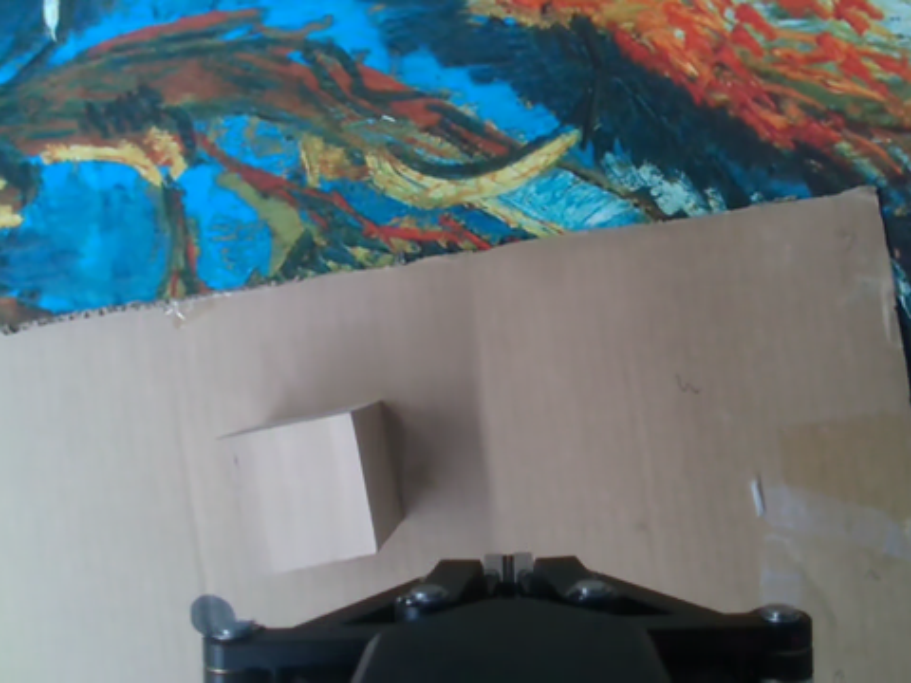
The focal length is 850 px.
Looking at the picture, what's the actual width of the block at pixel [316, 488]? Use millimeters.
Approximately 67 millimeters

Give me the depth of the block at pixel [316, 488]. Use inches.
Approximately 14.1 inches

